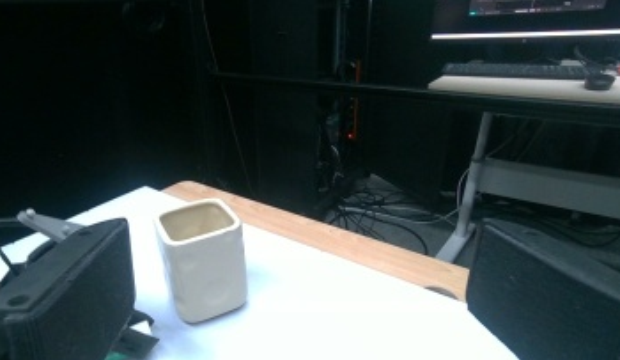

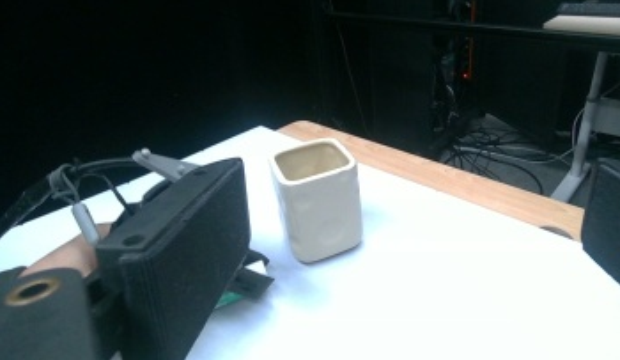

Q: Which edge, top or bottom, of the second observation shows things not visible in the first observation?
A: bottom
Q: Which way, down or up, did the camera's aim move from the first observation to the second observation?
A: down
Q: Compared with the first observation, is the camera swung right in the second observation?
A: no
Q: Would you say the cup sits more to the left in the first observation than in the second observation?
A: yes
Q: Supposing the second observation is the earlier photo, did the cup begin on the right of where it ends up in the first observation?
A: yes
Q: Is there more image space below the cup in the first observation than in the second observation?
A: no
